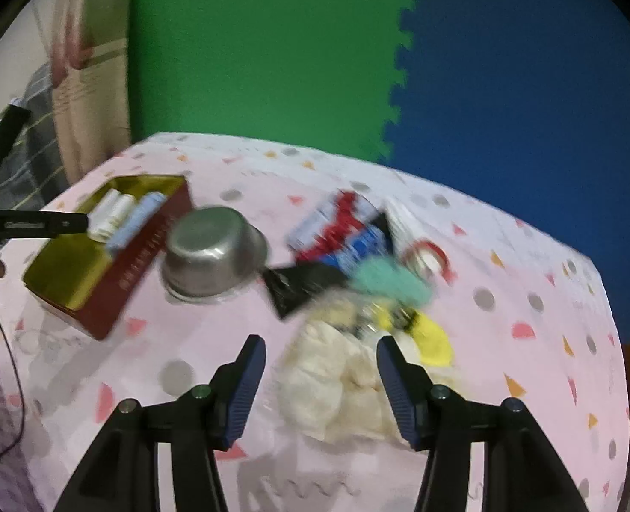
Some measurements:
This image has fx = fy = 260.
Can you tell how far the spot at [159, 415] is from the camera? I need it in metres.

~0.065 metres

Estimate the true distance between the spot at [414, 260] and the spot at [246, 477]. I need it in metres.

~0.228 metres

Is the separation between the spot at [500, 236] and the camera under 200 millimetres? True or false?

False

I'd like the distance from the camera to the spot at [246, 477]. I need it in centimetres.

~13.5 centimetres

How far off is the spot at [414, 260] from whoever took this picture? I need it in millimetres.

~227 millimetres

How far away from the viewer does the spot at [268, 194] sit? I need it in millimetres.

~381 millimetres

